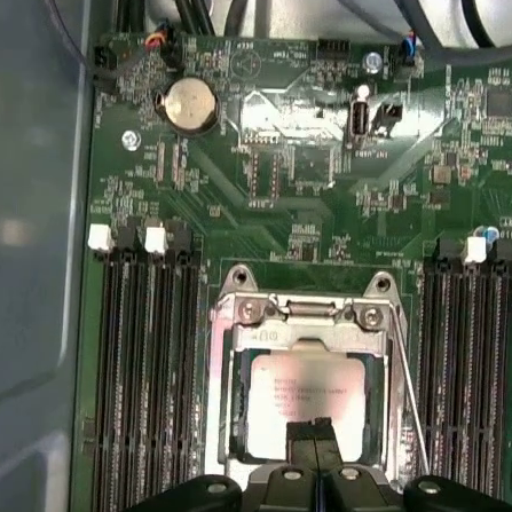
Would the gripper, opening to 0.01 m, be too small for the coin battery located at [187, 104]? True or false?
true
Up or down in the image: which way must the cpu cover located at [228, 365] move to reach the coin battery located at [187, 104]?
up
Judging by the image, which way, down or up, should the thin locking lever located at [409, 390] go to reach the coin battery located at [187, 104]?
up
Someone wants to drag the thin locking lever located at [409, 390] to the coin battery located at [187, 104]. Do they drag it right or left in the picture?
left
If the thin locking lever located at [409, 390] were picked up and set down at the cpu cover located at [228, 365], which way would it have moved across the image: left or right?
left
